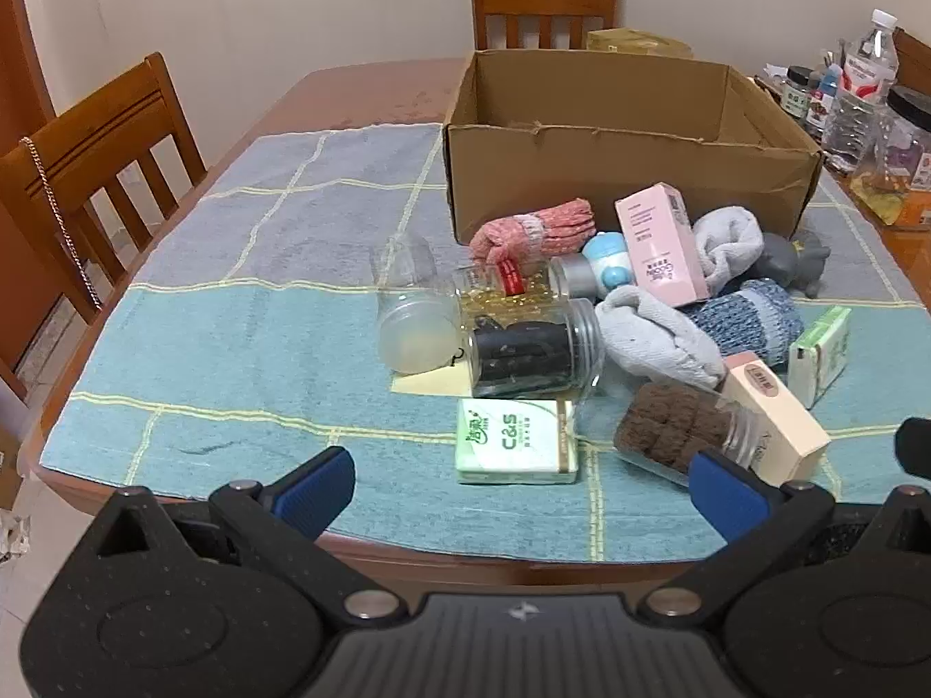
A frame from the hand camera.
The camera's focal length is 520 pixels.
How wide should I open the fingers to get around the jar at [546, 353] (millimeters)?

The width across the jar at [546, 353] works out to 52 mm.

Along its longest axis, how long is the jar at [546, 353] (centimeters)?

Measured along its longest side, the jar at [546, 353] is about 7.6 cm.

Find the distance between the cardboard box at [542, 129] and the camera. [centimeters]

The camera sees the cardboard box at [542, 129] at a depth of 33.0 cm.

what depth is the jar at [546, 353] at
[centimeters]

The camera is separated from the jar at [546, 353] by 28.3 cm.

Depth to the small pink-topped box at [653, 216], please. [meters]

In this image, the depth of the small pink-topped box at [653, 216] is roughly 0.318 m.

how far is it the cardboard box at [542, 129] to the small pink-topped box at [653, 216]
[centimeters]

Between the cardboard box at [542, 129] and the small pink-topped box at [653, 216], the distance is 9.5 cm.

